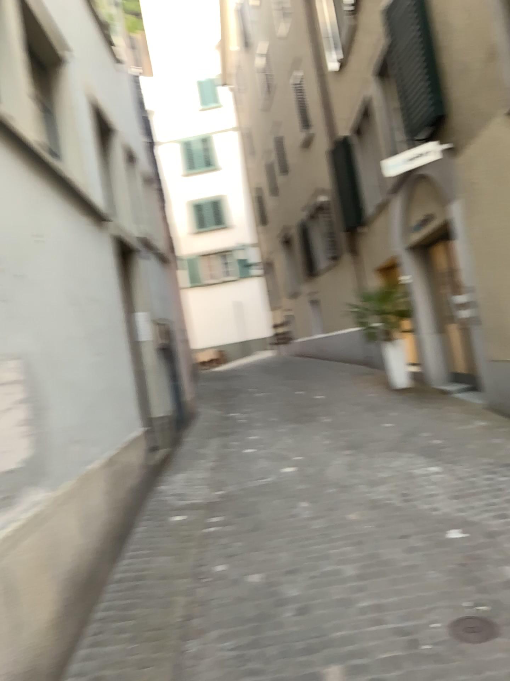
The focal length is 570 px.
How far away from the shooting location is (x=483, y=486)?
385cm

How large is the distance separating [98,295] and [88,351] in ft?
2.42

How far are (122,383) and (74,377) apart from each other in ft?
4.58

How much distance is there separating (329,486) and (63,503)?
2.19 m

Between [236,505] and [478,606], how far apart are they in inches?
82.5

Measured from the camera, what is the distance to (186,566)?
3350 mm

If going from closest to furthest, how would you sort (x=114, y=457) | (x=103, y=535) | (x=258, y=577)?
(x=258, y=577) → (x=103, y=535) → (x=114, y=457)

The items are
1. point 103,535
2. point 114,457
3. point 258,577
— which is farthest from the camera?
point 114,457

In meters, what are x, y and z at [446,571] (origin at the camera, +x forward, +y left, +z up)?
(2.82, -0.94, -1.15)

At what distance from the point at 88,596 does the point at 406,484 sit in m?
2.30

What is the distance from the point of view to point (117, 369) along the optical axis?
4.62 meters

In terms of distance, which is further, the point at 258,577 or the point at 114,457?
the point at 114,457

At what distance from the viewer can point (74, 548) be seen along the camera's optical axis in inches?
111

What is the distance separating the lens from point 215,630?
8.69 ft

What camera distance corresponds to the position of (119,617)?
2848 mm

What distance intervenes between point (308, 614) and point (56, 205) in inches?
107

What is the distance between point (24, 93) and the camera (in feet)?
12.1

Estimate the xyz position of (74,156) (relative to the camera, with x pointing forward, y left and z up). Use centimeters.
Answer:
(488, 155, 155)

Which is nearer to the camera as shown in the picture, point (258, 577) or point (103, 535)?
point (258, 577)

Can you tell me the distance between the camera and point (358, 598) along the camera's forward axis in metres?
2.71

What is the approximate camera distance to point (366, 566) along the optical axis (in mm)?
3002

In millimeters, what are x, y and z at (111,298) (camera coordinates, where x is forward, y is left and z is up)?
(4941, 1248, 350)

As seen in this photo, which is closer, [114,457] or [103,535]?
[103,535]
